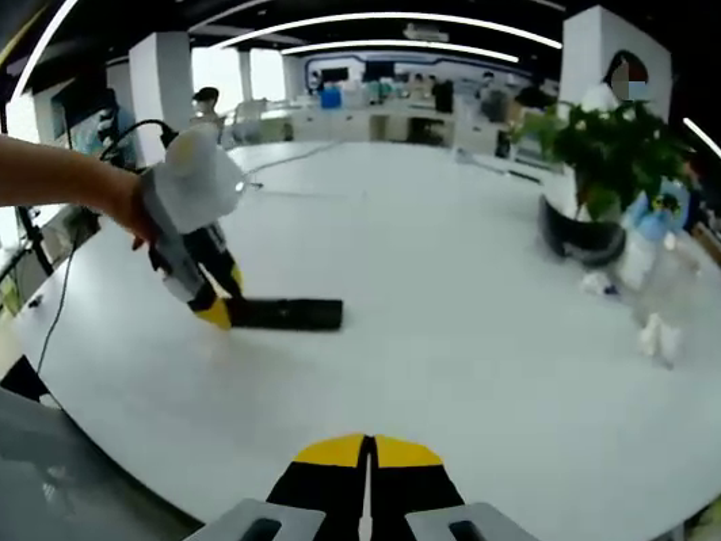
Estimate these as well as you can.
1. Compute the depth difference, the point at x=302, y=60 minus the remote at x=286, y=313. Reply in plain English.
3848 mm behind.
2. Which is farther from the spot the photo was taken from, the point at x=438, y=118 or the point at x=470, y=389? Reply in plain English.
The point at x=438, y=118 is farther.
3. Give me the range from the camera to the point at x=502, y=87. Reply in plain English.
That's 2408 mm.
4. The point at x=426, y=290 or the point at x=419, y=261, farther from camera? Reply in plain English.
The point at x=419, y=261 sits farther back.
